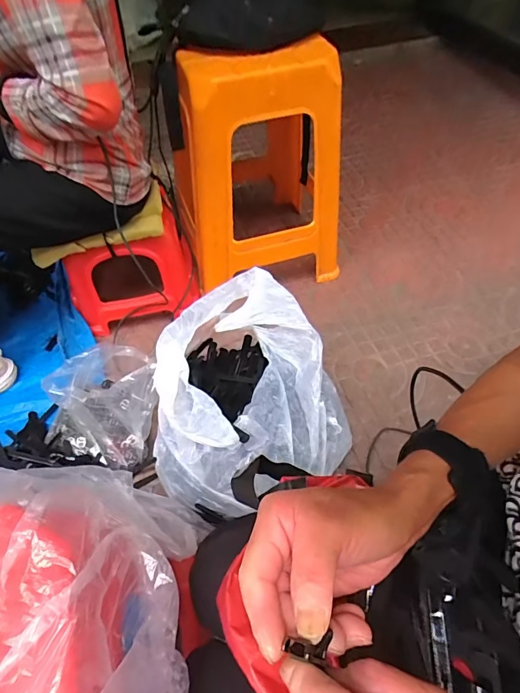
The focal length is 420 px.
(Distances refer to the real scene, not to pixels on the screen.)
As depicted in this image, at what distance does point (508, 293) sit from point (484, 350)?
0.231 metres

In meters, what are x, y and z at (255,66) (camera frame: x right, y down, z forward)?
(-0.011, -0.475, 0.804)

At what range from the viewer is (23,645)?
0.221 meters

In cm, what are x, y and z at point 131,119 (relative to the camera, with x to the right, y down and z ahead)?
(-22.1, -37.6, 76.8)

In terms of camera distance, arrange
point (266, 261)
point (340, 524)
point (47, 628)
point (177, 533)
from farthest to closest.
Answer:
point (266, 261) → point (177, 533) → point (47, 628) → point (340, 524)

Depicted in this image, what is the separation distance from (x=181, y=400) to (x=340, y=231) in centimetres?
81.8

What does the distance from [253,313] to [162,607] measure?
1.617ft

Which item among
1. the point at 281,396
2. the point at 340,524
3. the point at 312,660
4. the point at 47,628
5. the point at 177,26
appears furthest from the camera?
the point at 177,26

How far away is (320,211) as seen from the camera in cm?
102.4

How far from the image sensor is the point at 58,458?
2.464 feet

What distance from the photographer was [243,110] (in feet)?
2.646

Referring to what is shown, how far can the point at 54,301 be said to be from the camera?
1.107 meters

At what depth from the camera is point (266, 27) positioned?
79.5 cm

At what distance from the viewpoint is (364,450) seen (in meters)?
0.831

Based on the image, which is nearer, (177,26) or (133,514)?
(133,514)

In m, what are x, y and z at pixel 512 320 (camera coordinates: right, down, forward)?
(0.615, -0.054, 1.072)

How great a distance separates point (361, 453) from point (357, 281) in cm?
50.0

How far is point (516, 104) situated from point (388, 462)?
1.628 meters

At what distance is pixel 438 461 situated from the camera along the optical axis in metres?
0.256

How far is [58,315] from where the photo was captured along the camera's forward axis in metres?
1.046

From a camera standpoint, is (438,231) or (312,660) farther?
(438,231)

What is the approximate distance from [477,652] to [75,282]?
3.073ft

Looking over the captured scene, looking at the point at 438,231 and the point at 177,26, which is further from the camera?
the point at 438,231
